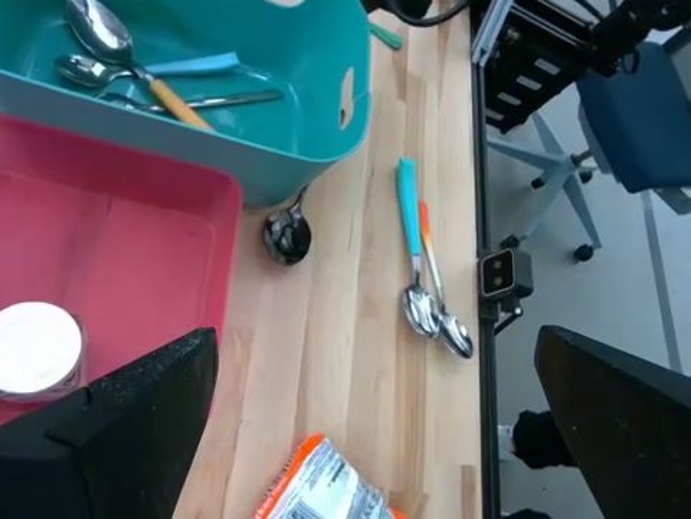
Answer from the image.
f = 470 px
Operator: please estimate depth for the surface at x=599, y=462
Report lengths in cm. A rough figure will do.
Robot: 9
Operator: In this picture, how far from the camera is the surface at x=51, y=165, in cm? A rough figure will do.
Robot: 33
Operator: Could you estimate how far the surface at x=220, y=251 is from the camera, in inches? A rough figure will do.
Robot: 14
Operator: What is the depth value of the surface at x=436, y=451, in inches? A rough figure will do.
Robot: 16
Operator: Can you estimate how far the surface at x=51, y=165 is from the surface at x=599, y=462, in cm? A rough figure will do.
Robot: 38
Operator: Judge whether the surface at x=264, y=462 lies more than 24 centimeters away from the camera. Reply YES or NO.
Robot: YES
